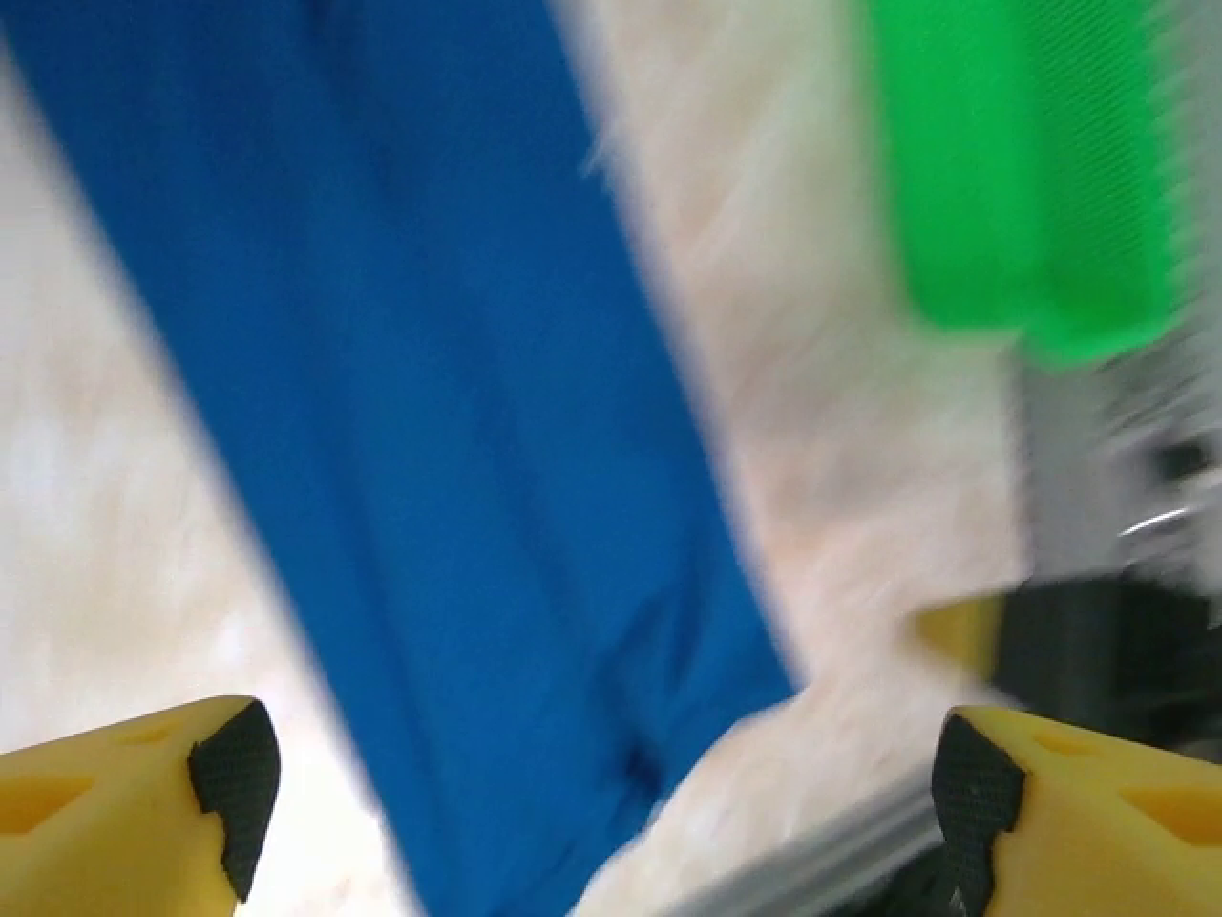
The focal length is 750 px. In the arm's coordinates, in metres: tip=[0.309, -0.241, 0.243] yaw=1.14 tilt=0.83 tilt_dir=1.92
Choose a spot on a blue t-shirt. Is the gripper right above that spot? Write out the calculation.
Blue t-shirt: pixel (440, 423)
Going straight down, the gripper lands at: (224, 600)
Offset right in the picture ≈ 0.081 m
Offset up in the picture ≈ 0.071 m
Picture right, in the arm's axes = (cos(yaw), sin(yaw)) = (cos(1.14), sin(1.14)) = (0.418, 0.909)
Picture up, in the arm's axes = (-sin(yaw), cos(yaw)) = (-0.909, 0.418)
Move = offset right × picture right + offset up × picture up = 0.081 × (0.418, 0.909) + 0.071 × (-0.909, 0.418) = (-0.031, 0.103) m
New position = tip + move = (0.309, -0.241) + (-0.031, 0.103) = (0.278, -0.138) m
Distance to move = √((-0.031)² + 0.103²) = 0.108 m
Lined up (within 0.02 m)? 0.108 ≥ 0.02, so no
